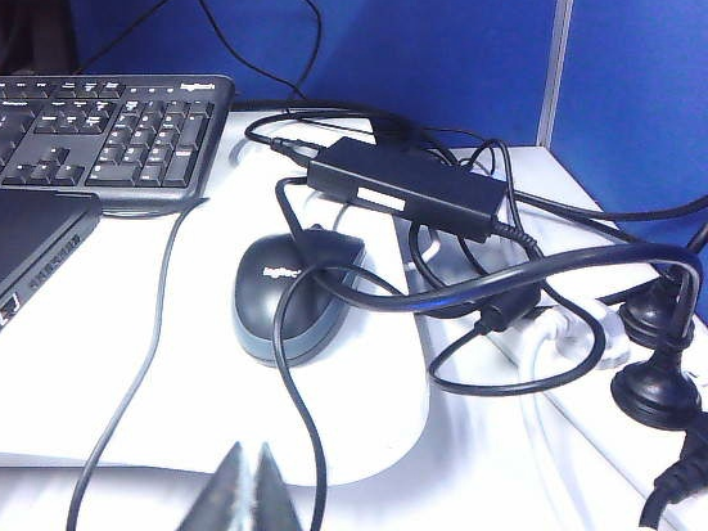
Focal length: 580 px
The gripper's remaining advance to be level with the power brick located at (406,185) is 28.3 centimetres.
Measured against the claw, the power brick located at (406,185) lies right.
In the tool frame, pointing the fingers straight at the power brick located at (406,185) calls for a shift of 7.1 centimetres to the right and 10.2 centimetres down.
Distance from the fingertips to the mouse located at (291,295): 15.9 centimetres.
